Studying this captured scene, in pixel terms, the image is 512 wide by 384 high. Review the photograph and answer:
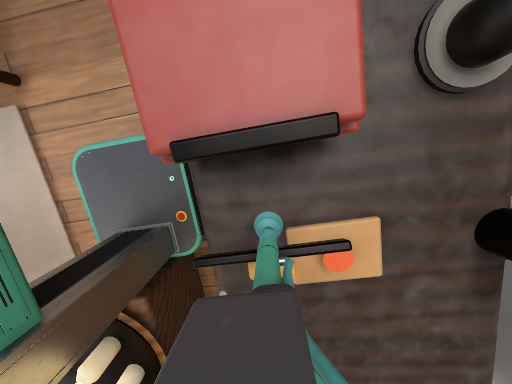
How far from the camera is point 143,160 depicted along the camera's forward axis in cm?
82.5

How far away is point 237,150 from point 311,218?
0.590 ft

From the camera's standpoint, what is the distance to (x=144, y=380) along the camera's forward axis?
2.464 ft

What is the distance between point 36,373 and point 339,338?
545mm

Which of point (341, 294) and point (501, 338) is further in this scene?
point (501, 338)

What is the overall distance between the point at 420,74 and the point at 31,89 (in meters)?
1.626

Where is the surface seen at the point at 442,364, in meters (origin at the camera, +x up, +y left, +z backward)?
(-0.303, -0.328, -0.357)

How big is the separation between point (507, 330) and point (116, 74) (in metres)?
1.686

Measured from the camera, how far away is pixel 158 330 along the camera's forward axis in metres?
0.782

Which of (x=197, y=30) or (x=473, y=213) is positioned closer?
(x=197, y=30)

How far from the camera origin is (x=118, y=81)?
101.2cm

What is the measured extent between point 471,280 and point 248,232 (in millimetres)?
358

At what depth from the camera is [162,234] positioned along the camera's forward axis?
31.74 inches

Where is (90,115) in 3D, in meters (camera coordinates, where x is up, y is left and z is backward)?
(0.399, 0.863, -1.059)

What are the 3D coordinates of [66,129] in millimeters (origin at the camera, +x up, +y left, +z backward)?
(334, 1012, -1084)

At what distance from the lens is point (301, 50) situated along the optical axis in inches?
7.01

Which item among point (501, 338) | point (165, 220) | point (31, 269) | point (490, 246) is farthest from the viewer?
point (31, 269)

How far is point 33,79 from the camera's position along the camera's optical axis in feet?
3.403

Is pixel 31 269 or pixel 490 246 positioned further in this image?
pixel 31 269

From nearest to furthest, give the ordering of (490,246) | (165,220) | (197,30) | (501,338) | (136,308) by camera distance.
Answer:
(197,30) → (490,246) → (501,338) → (136,308) → (165,220)

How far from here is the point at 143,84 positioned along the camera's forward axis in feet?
0.633

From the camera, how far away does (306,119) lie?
17.9cm

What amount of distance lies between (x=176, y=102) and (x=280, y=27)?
0.114 m
